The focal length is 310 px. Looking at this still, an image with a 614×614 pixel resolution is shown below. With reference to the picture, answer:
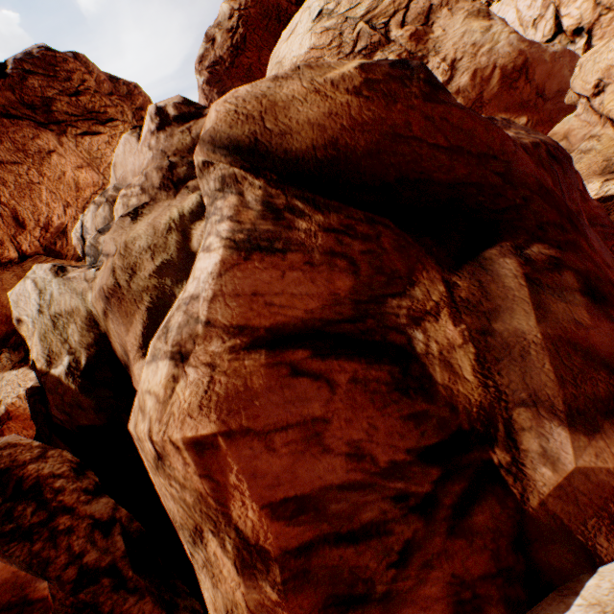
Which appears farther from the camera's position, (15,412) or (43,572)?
(15,412)

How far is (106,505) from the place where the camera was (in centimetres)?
650

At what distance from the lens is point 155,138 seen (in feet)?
27.0

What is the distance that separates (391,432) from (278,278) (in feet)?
8.36

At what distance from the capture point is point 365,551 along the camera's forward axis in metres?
3.34

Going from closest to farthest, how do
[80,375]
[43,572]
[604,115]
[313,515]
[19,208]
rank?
[313,515]
[43,572]
[80,375]
[604,115]
[19,208]

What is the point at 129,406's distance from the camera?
23.4ft

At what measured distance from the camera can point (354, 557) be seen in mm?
3299

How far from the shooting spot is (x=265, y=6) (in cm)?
4356

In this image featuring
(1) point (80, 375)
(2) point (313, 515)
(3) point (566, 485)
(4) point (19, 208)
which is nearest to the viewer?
(2) point (313, 515)

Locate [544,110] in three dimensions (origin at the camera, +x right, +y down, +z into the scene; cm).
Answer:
(1908, -1577, 2467)

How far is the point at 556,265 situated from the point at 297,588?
18.4 feet

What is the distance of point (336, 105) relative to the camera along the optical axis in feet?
16.5

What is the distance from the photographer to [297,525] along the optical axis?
3125 mm

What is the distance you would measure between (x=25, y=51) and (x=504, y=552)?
3738 centimetres

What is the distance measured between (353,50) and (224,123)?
95.5 feet

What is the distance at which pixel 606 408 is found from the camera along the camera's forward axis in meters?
3.92

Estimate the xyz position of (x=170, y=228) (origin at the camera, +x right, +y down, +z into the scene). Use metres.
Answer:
(-2.80, -1.60, 6.28)

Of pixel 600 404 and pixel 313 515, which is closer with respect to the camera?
pixel 313 515

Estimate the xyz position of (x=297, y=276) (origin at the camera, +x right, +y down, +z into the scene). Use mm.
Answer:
(-135, -447, 4539)

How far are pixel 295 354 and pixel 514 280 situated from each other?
3446 millimetres

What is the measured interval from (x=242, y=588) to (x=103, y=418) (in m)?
5.69

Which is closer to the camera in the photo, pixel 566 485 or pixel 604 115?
pixel 566 485
